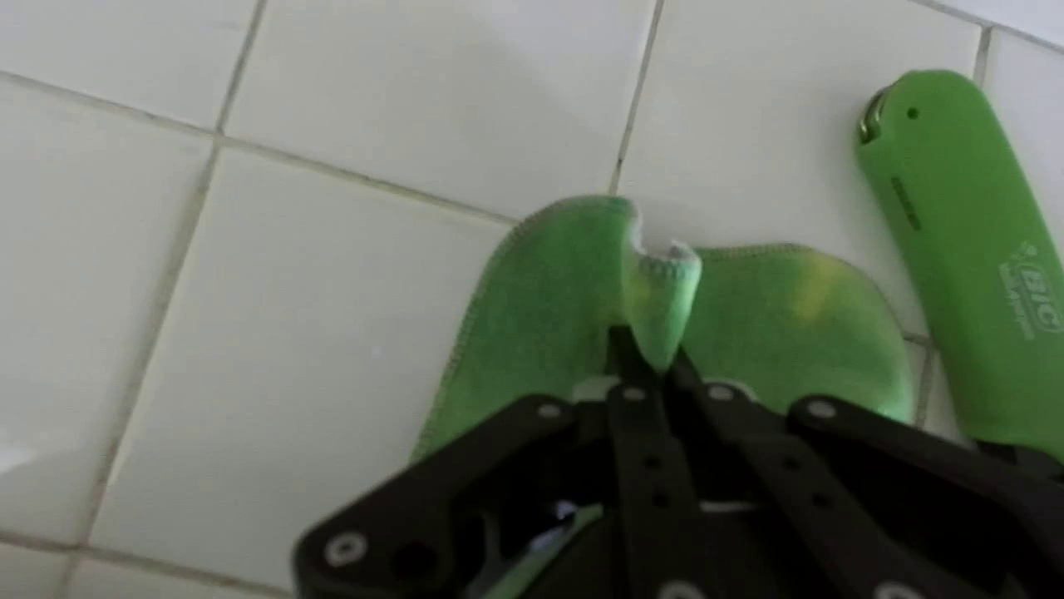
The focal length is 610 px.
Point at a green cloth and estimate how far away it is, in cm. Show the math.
Pixel: (777, 317)
Endpoints: (459, 330), (883, 298)
Apparent size = sqrt((883 - 459)^2 + (330 - 298)^2) = 425 px
True size: about 12.4 cm
Depth = focal length * true size / apparent size = 610 * 12.4 / 425 = 17.8 cm
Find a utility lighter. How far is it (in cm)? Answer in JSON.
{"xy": [936, 156], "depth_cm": 18.0}
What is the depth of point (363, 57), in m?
0.176
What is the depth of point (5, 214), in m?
0.159
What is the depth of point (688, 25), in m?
0.191
